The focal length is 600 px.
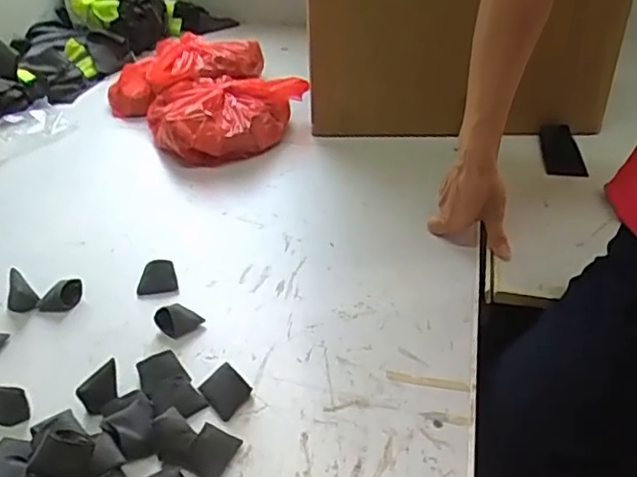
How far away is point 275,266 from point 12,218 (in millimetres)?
365

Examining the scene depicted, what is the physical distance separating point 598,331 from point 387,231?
0.299 metres

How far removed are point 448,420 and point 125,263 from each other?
40.7cm

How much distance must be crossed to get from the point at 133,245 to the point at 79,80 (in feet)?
1.752

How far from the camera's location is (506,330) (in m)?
0.634

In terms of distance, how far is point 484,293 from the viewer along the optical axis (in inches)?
26.16

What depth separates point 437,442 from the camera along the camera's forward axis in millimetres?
507

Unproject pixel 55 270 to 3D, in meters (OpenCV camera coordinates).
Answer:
(-0.307, 0.037, 0.704)

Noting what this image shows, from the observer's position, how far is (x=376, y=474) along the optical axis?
0.484 metres

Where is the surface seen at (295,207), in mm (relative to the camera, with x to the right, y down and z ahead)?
(-30, -41, 790)

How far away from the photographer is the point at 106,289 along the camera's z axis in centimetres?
67.3

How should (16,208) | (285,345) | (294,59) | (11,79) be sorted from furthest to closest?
(294,59)
(11,79)
(16,208)
(285,345)

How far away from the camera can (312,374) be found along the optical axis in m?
0.569

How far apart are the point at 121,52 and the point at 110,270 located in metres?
0.667

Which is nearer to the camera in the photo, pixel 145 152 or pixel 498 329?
pixel 498 329

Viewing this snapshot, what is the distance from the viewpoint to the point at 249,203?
802mm

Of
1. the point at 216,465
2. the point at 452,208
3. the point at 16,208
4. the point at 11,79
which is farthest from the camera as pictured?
the point at 11,79

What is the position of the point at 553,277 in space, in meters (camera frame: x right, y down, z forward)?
(0.256, 0.042, 0.660)

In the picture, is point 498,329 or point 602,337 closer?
point 602,337

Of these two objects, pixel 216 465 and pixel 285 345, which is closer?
pixel 216 465

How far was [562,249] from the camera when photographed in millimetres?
705

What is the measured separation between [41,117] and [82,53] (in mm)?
199

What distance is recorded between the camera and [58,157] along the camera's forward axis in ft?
2.976
